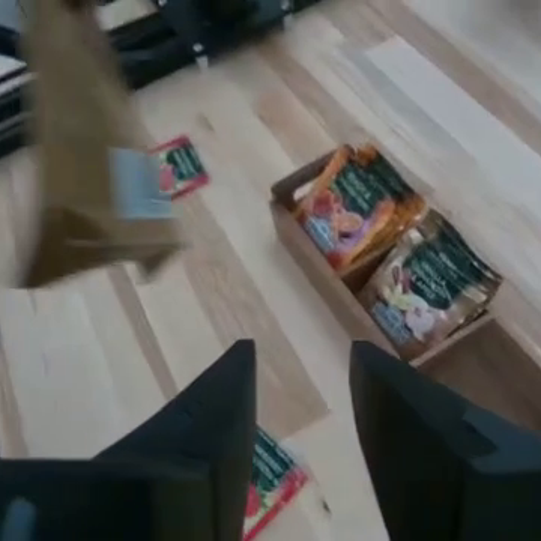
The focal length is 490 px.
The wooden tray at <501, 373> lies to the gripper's right.
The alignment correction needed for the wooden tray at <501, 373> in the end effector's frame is 6 in to the right and 5 in down.
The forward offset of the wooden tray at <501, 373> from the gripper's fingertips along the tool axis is 7 in.
